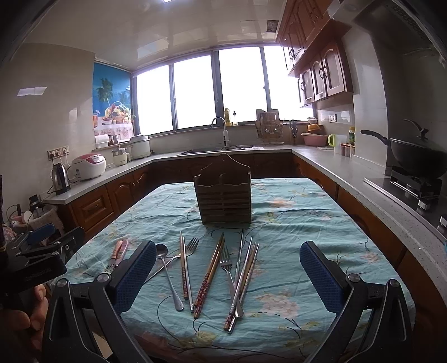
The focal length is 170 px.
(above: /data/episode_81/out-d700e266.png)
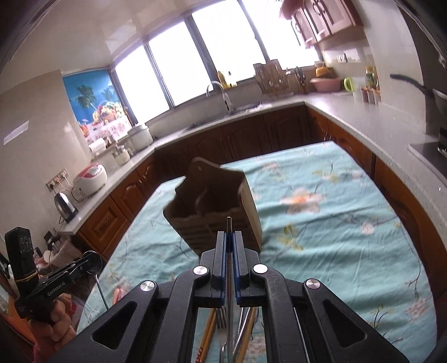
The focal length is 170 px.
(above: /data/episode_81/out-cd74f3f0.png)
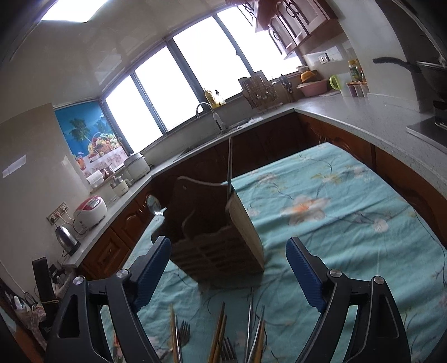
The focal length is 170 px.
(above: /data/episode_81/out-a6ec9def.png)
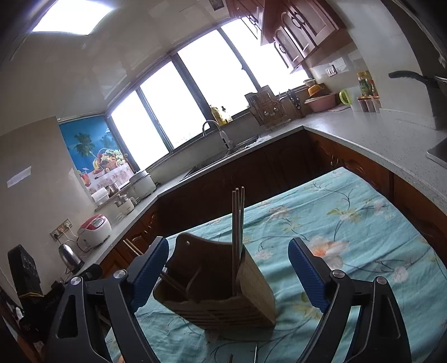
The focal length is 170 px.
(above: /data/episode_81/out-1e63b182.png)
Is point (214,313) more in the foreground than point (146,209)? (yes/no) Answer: Yes.
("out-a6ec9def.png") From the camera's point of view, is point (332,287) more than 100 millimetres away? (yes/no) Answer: No.
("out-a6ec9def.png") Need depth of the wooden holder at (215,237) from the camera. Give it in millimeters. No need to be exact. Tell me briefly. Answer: I'd say 216 millimetres.
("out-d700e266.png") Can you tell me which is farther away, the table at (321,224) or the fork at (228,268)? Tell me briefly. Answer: The table.
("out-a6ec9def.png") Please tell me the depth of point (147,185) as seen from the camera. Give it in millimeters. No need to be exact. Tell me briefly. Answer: The depth is 1429 millimetres.
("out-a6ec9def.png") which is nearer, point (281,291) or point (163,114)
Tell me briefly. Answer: Point (281,291), I think.
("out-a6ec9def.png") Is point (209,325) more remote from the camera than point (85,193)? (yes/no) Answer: No.
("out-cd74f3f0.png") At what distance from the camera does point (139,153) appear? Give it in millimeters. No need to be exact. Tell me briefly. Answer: It's roughly 1615 millimetres from the lens.
